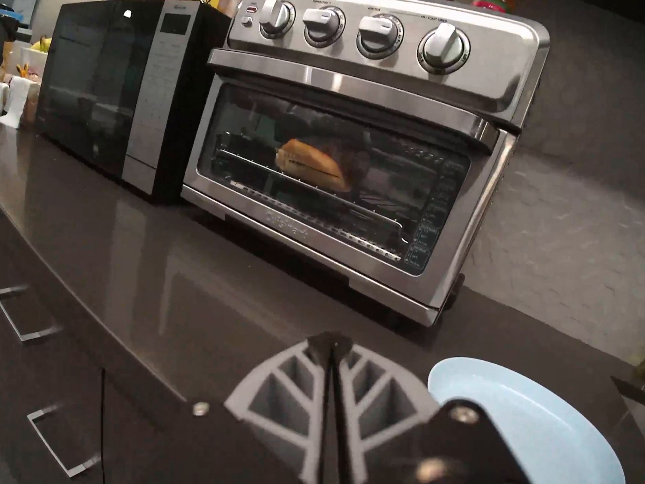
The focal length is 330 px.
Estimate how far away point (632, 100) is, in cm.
51.0
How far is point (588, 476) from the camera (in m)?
0.23
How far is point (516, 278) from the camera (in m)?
0.64
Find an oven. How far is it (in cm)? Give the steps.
Position in the image: (374, 176)
Endpoints: (291, 247), (396, 51)
Size in pixels = sqrt((396 - 291)**2 + (247 - 51)**2) = 222 px
True size ~ 24.0 cm
Distance from the camera = focal length * true size / size in pixels = 330 * 24.0 / 222 = 35.7 cm
